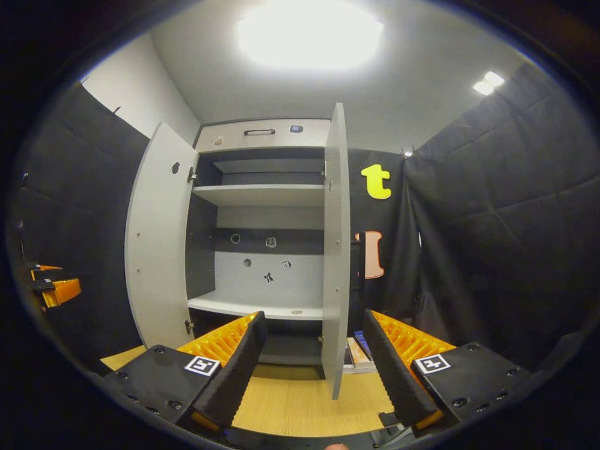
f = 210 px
As seen in the photo, which lies farther from the camera: the spot at pixel column 442, row 346 or the spot at pixel column 371, row 183? Use a full sentence.
Answer:
Ranking the spot at pixel column 442, row 346 and the spot at pixel column 371, row 183 by depth, the farther comes out as the spot at pixel column 371, row 183.
Determine the additional camera distance of the spot at pixel column 346, row 380 over the spot at pixel column 414, row 342. Answer in inches. Use a full sentence.
Answer:
Behind the spot at pixel column 414, row 342, at a greater camera distance, sits the spot at pixel column 346, row 380, by 18.0 inches.
Okay, how far behind the spot at pixel column 185, row 279 does the spot at pixel column 260, row 274 sit in inches? Use a full sentence.
Answer:
With the spot at pixel column 185, row 279 set to zero depth, the spot at pixel column 260, row 274 sits at 10.8 inches.
